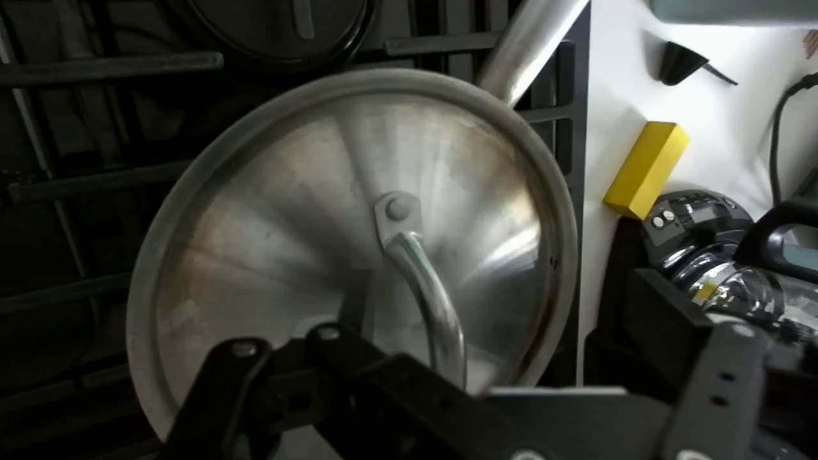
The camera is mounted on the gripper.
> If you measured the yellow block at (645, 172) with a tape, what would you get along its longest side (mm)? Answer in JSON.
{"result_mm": 85}
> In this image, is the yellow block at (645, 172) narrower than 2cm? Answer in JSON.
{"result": false}
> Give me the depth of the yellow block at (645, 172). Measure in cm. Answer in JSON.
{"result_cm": 39.4}
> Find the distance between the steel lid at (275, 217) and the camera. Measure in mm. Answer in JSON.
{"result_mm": 168}
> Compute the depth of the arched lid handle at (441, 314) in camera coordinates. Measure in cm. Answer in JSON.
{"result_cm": 15.9}
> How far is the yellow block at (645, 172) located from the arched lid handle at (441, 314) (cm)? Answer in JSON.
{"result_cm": 31.0}
